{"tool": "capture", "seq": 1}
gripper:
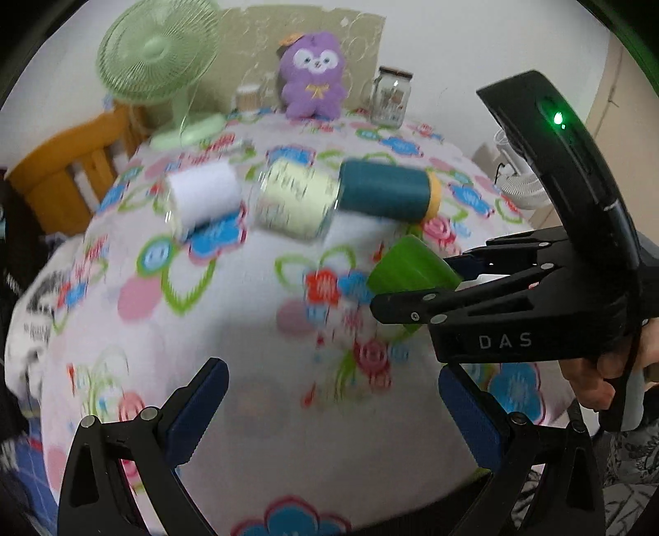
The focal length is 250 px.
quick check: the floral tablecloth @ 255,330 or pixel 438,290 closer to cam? Pixel 438,290 is in front.
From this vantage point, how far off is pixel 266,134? Somewhere near 0.389 m.
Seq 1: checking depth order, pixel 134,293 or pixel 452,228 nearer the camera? Pixel 134,293 is in front.
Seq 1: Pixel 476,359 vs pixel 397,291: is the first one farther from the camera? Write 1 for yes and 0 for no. 0
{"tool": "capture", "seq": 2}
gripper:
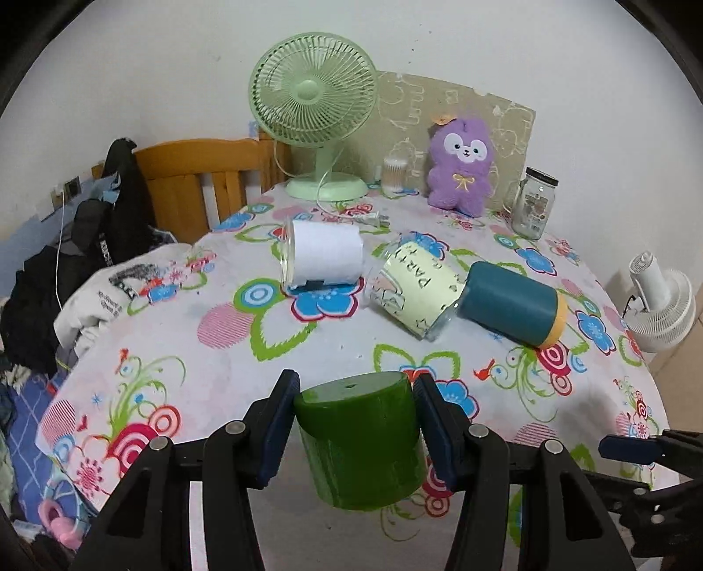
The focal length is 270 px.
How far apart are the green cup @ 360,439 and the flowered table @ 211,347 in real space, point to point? approx 0.178 m
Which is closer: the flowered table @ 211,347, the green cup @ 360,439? Closer: the green cup
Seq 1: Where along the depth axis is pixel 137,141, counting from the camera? It's roughly 0.391 m from the lens.
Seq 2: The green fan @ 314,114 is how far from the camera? The camera is 0.346 m from the green fan @ 314,114.
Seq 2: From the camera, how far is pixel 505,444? Approximately 0.066 m.
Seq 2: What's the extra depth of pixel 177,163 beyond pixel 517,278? The gap is 0.364 m.
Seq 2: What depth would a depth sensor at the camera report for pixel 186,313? It's about 0.236 m away.
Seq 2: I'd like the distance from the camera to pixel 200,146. About 0.557 m.
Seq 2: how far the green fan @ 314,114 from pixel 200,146 Best guess: 0.438 m.
